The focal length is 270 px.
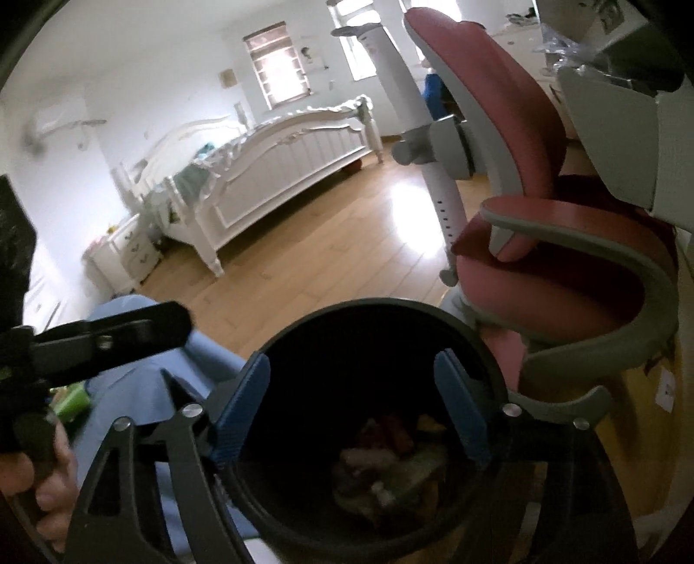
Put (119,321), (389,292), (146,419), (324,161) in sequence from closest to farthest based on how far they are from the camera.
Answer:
1. (119,321)
2. (146,419)
3. (389,292)
4. (324,161)

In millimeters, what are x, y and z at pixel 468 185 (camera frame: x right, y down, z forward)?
(783, -678, 1552)

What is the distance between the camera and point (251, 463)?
0.814 ft

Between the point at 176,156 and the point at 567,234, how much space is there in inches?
148.98

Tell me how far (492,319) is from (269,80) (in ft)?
14.302

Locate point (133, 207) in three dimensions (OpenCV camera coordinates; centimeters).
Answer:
(-263.3, -98.8, 237.5)

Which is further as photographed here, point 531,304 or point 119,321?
point 531,304

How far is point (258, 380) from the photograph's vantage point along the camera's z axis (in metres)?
0.098

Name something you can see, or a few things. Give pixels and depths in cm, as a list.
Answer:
- bin (382, 304): 30.2 cm

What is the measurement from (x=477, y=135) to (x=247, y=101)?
4.278 meters

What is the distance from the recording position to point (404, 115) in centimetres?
43.6

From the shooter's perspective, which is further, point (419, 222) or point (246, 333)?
point (419, 222)

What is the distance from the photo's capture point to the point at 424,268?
1.058m

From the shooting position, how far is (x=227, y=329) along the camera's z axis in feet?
3.699

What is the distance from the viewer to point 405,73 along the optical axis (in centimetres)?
37.8

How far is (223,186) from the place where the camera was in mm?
1411

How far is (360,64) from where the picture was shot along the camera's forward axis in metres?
2.709

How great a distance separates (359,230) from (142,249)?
229.1 centimetres
